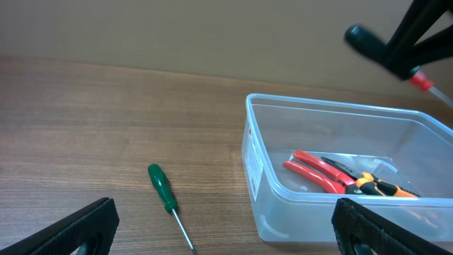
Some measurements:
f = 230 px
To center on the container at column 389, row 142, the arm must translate right.
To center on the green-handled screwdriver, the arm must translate left.
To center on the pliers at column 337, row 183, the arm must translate right.
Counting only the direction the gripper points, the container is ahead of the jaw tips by twenty-eight centimetres.
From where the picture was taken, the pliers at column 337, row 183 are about thirty-two centimetres away.
